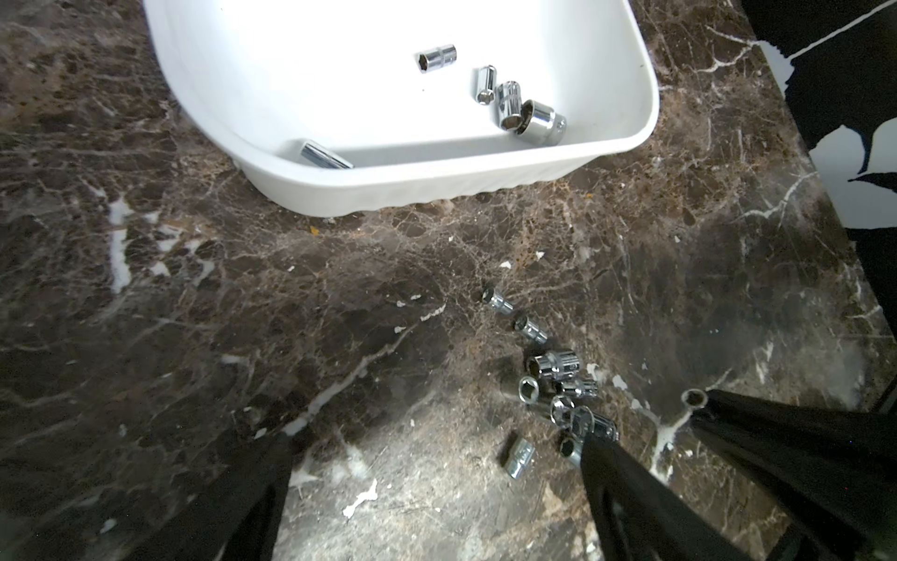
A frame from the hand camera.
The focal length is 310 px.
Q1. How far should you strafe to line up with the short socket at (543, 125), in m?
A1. About 0.07 m right.

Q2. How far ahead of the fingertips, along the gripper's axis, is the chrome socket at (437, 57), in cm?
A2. 18 cm in the pointing direction.

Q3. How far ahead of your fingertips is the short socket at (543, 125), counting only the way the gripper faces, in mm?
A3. About 161 mm, forward only.

